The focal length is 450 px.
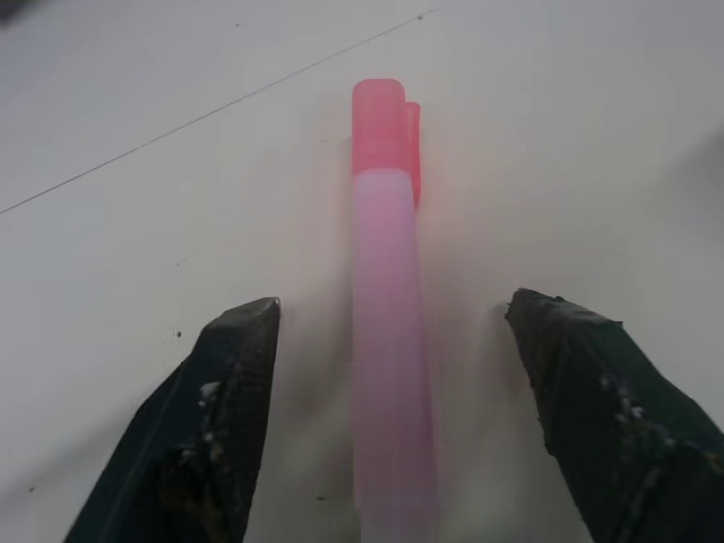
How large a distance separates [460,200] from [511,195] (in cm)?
1.5

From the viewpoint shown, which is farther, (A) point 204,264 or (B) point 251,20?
(B) point 251,20

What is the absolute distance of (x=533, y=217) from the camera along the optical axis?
0.417 ft

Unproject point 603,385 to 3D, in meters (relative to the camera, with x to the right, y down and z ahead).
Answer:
(0.035, 0.015, 0.065)

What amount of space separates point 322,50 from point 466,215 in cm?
10.3

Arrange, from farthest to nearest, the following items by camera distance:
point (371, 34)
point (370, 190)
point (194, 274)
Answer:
point (371, 34) > point (194, 274) > point (370, 190)

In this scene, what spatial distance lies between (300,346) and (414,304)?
0.119 feet

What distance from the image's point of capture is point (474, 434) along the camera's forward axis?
99 mm

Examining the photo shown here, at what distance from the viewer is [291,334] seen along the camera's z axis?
118 millimetres

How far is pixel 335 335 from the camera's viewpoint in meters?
0.117

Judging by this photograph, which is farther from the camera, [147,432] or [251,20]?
[251,20]

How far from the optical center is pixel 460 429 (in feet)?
0.328

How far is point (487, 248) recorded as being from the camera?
0.410 feet

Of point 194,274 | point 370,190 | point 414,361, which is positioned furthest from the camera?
point 194,274

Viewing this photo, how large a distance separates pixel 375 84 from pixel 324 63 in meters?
0.068

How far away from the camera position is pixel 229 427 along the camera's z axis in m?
0.066

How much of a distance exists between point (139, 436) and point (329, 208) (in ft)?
0.300

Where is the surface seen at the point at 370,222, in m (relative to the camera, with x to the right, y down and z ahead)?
(0.002, -0.013, 0.104)

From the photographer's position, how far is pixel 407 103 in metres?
0.152

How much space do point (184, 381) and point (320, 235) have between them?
74 mm

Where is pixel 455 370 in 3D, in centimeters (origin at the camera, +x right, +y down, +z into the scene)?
(2.3, 2.2, 10.8)

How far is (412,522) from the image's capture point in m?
0.078
